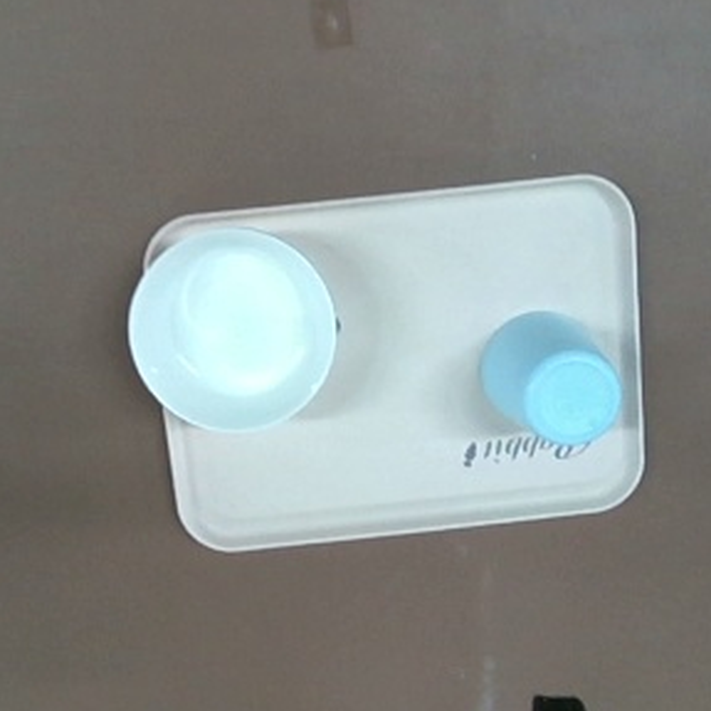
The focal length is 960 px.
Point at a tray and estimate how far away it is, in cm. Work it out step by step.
Location: (401, 450)
Edges: (385, 195), (420, 529)
Size in pixels = sqrt((420 - 385)^2 + (529 - 195)^2) = 336 px
True size ≈ 22.0 cm
Depth = focal length * true size / size in pixels = 960 * 22.0 / 336 = 62.9 cm
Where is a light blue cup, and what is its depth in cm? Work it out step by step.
Location: (549, 381)
Edges: (514, 418), (591, 341)
Size in pixels = sqrt((591 - 514)^2 + (418 - 341)^2) = 109 px
True size ≈ 6.1 cm
Depth = focal length * true size / size in pixels = 960 * 6.1 / 109 = 53.7 cm
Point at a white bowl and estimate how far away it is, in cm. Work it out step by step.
Location: (233, 309)
Edges: (129, 330), (336, 330)
Size in pixels = 336 - 129 = 207 px
True size ≈ 12.0 cm
Depth = focal length * true size / size in pixels = 960 * 12.0 / 207 = 55.7 cm
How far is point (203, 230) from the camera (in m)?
0.60
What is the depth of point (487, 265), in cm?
60.4
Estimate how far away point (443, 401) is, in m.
0.62
